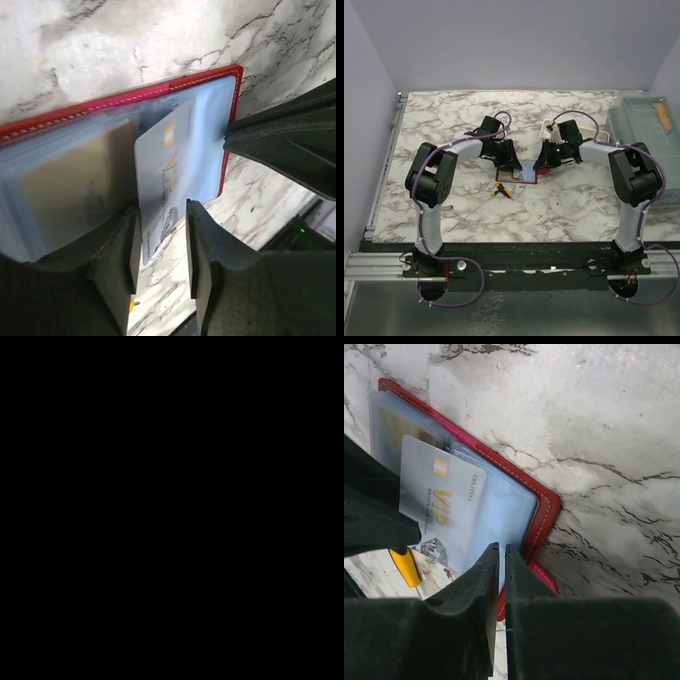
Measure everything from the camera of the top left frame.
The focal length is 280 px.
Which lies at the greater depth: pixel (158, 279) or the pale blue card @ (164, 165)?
pixel (158, 279)
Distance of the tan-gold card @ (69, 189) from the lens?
11.4 centimeters
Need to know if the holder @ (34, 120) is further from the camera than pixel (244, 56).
no
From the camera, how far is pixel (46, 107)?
10.4 centimeters
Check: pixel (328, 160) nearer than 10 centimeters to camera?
no
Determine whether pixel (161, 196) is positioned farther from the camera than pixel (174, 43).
yes
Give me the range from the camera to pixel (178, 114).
13.4 centimeters
